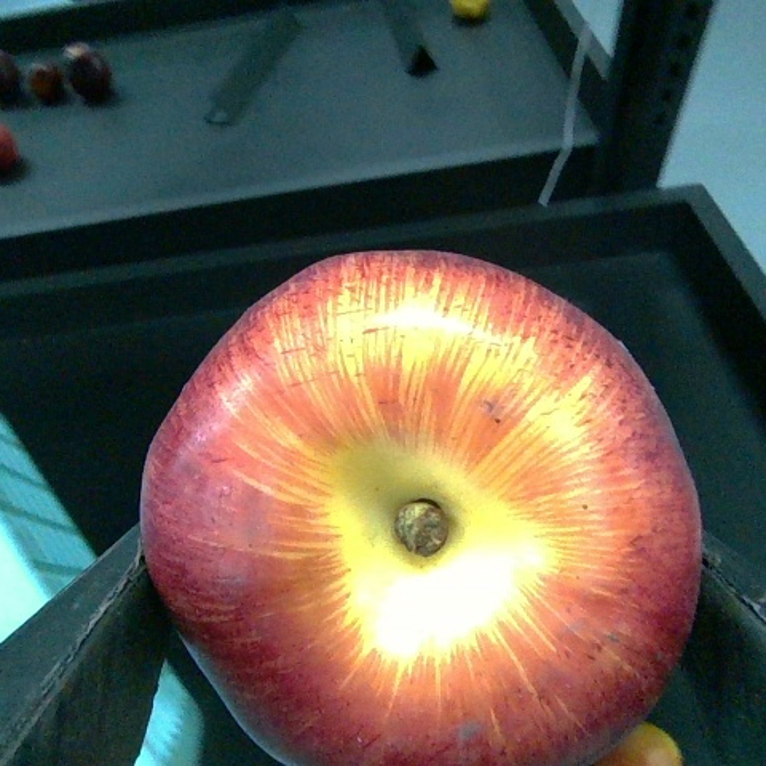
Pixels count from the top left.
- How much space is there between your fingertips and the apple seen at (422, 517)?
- 2.8 cm
